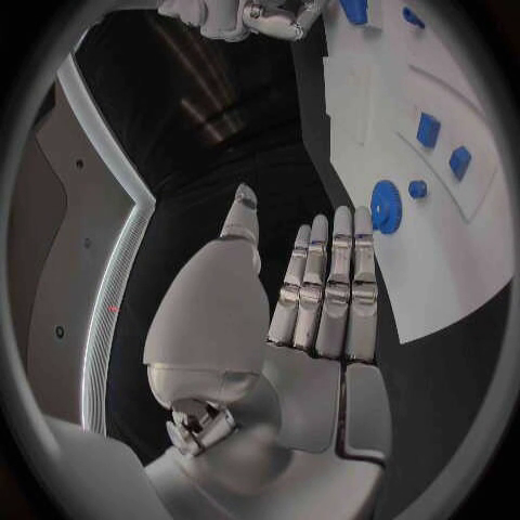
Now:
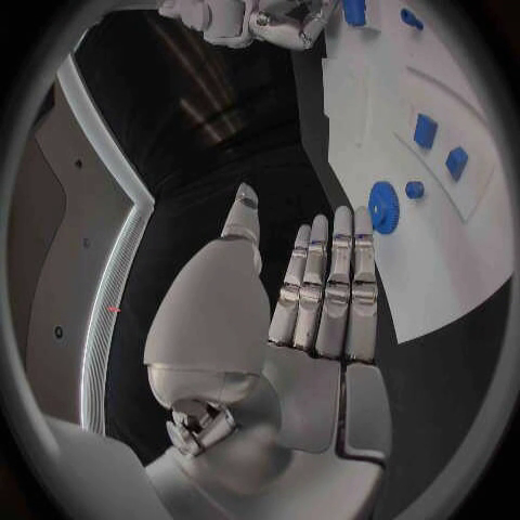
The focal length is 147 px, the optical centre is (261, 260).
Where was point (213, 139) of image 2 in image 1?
[214, 138]
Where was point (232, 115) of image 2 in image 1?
[233, 114]
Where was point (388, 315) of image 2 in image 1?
[390, 315]
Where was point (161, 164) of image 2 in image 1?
[162, 163]
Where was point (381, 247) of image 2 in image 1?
[382, 247]
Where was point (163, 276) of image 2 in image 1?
[163, 276]
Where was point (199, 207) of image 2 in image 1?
[200, 207]
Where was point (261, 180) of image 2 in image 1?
[262, 180]
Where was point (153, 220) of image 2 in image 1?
[154, 220]
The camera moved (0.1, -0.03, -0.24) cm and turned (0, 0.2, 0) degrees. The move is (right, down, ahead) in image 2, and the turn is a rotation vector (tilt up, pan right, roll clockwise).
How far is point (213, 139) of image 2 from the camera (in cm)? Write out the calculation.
In image 1: (214, 138)
Lens distortion: too large to triangulate
Depth ≈ 106.7 cm
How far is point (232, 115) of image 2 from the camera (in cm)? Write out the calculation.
In image 1: (233, 114)
Lens distortion: too large to triangulate
Depth ≈ 92.3 cm
